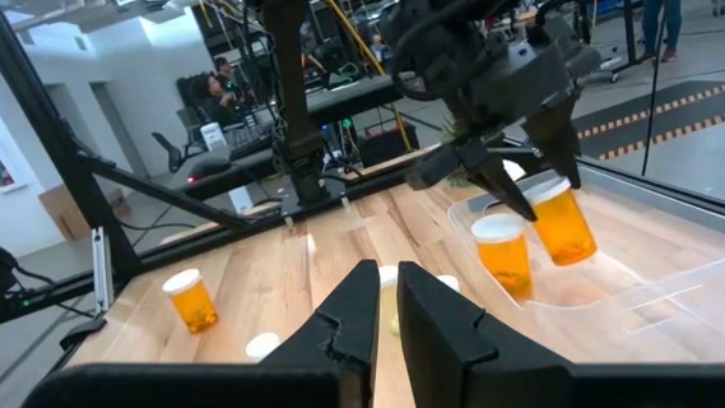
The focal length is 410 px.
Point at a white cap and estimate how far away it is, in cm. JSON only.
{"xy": [498, 228], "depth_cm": 36.0}
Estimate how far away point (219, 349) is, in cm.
45.2
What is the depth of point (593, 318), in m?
0.241
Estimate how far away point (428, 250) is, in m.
0.512
